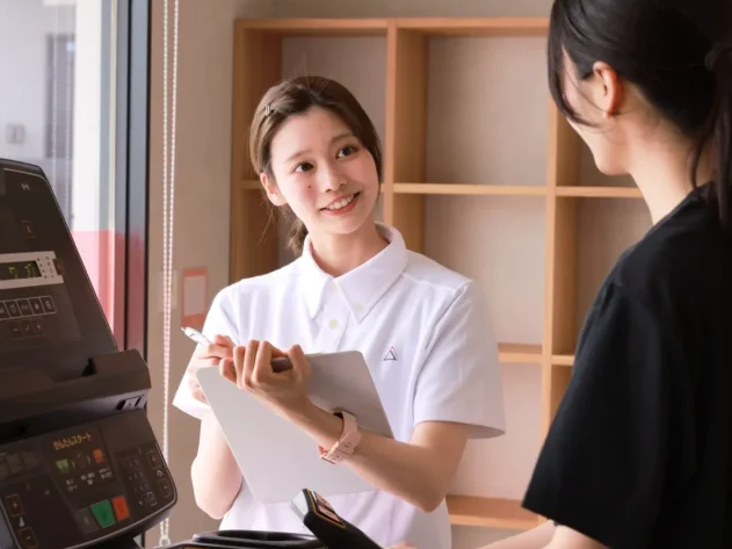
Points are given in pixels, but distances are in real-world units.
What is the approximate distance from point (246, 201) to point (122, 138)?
559mm

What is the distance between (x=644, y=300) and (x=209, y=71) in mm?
2270

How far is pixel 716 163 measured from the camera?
3.53 feet

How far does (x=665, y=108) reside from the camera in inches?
42.6

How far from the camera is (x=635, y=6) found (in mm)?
1061

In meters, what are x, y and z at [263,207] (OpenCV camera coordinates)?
(-0.28, -0.18, 3.41)

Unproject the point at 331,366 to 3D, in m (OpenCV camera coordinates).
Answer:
(-0.04, 0.10, 1.43)

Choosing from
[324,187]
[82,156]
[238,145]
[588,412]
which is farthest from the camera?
[238,145]

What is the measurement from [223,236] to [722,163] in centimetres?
234

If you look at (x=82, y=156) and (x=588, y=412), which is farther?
(x=82, y=156)

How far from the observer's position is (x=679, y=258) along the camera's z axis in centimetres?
105

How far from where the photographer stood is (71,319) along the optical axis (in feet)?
4.06

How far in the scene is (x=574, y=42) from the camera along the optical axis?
3.62 ft

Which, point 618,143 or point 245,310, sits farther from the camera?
point 245,310

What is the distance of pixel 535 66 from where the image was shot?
3436 mm

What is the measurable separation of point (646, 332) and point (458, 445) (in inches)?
28.9

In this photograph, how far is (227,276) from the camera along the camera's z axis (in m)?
3.34

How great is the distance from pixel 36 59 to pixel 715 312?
183 centimetres

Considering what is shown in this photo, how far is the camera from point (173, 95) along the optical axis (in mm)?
2941

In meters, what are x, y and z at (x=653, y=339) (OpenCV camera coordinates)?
(0.23, 0.05, 1.03)

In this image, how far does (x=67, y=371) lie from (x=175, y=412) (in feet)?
5.80

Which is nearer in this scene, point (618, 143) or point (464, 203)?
point (618, 143)

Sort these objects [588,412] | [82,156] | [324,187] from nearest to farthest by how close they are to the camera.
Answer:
1. [588,412]
2. [324,187]
3. [82,156]
